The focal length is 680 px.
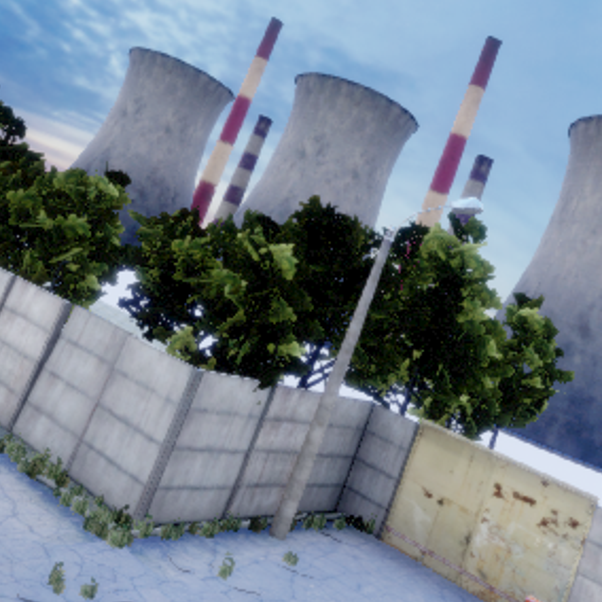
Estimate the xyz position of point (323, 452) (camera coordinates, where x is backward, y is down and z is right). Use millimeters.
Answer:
(-21905, 4566, 838)

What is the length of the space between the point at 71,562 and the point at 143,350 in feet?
17.2

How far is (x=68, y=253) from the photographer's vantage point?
23560mm

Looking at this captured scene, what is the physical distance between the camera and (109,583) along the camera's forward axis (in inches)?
540

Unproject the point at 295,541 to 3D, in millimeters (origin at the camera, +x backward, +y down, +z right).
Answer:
(-19523, 6380, 6)

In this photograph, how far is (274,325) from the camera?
20062mm

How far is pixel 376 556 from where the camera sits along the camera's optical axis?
2066 cm

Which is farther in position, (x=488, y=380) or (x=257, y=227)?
(x=488, y=380)

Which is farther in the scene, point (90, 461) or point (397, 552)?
point (397, 552)

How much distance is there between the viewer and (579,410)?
76.9 meters

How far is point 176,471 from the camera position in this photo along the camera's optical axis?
17.1m

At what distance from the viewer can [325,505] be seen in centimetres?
2294

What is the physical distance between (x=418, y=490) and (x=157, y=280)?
1082cm

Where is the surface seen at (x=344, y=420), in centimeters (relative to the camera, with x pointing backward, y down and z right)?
(-2233, 369, 153)

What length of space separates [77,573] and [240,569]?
4004mm

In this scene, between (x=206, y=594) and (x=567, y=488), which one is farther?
(x=567, y=488)

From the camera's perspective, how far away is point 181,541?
16.9 m

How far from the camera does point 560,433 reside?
76.2 meters

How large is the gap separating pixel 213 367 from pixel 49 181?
12162 millimetres

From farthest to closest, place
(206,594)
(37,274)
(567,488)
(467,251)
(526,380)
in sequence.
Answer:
(526,380), (467,251), (37,274), (567,488), (206,594)

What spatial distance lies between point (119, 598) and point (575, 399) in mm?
73443

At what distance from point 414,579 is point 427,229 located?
434 inches

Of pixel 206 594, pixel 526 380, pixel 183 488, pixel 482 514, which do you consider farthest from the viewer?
pixel 526 380
